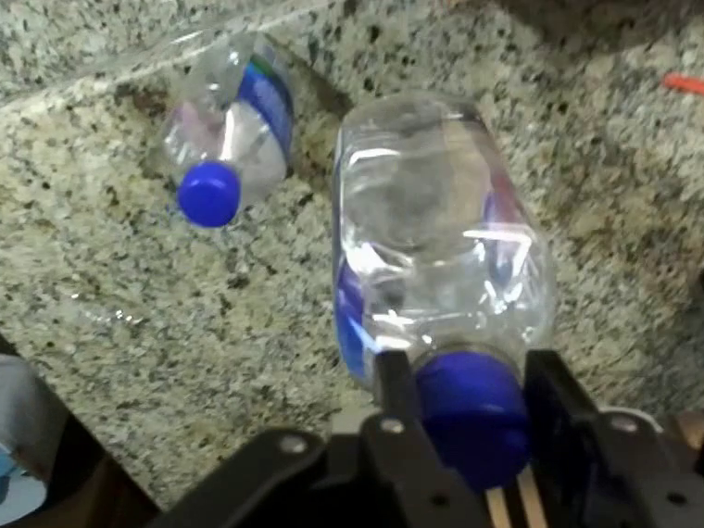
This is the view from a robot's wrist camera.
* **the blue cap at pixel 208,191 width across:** 3.1 centimetres
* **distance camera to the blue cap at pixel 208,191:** 33.7 centimetres
